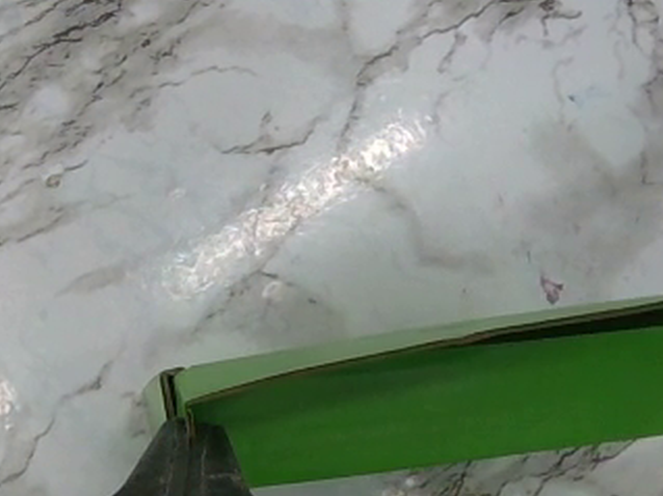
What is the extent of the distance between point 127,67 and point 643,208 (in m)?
0.169

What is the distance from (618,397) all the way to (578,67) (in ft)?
0.486

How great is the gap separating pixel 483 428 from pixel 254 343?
92 mm

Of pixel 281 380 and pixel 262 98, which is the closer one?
pixel 281 380

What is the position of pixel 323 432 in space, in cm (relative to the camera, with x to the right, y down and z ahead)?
(-0.2, 3.5, 15.2)

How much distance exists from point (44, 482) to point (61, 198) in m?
0.082

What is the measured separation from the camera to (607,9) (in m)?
0.293

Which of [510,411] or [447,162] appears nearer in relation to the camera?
[510,411]

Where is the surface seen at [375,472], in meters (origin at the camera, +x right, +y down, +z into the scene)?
(0.008, 0.043, 0.156)

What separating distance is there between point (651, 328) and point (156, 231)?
0.134 metres

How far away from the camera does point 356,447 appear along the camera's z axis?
15.4 cm

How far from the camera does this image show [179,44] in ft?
0.827

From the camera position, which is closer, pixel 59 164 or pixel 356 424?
pixel 356 424

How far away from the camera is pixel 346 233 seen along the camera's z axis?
25.1cm

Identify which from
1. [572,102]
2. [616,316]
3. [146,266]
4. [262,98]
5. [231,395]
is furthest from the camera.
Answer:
[572,102]

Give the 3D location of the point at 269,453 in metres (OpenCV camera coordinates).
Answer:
(-0.012, 0.039, 0.150)

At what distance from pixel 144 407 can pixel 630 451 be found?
5.91 inches

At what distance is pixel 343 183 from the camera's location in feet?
0.836

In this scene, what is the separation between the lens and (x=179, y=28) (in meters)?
0.253

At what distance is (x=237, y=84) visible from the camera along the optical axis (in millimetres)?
254

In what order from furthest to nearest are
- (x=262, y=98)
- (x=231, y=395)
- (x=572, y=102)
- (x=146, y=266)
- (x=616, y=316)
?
(x=572, y=102) → (x=262, y=98) → (x=146, y=266) → (x=616, y=316) → (x=231, y=395)

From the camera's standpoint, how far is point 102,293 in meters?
0.228

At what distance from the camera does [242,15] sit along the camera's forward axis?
259 mm
